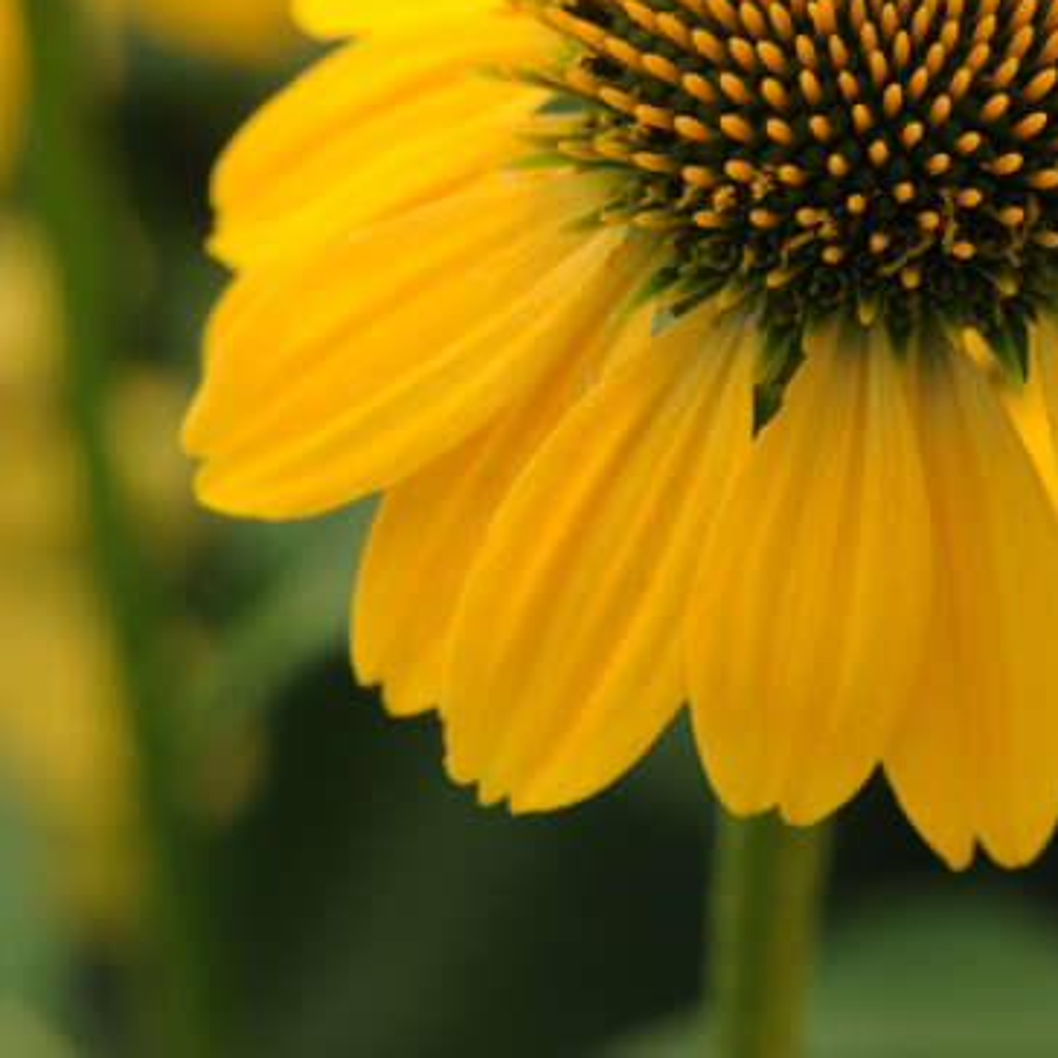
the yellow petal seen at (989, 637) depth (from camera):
17.2 centimeters
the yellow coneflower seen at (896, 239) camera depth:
17.8 centimeters
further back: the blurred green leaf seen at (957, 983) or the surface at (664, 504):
The blurred green leaf seen at (957, 983)
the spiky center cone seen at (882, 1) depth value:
18.0 centimeters
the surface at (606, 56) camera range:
18.4 centimeters
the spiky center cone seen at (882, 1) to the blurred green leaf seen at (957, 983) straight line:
10.4 centimeters
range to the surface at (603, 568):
17.2 centimeters
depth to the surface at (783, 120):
18.1 centimeters
